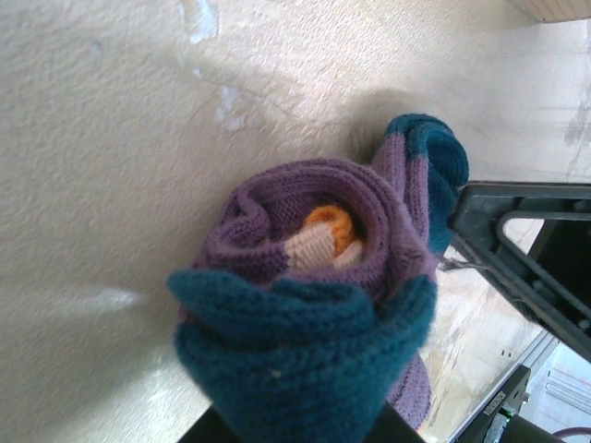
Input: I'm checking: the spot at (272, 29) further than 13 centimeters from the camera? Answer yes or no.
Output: no
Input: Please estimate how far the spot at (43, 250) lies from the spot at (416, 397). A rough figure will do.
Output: 10 centimeters
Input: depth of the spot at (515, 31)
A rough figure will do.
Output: 19 centimeters
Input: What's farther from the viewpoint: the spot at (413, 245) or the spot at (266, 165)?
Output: the spot at (266, 165)
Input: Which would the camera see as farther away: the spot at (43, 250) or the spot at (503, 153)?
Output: the spot at (503, 153)
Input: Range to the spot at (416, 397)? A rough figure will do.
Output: 10 centimeters
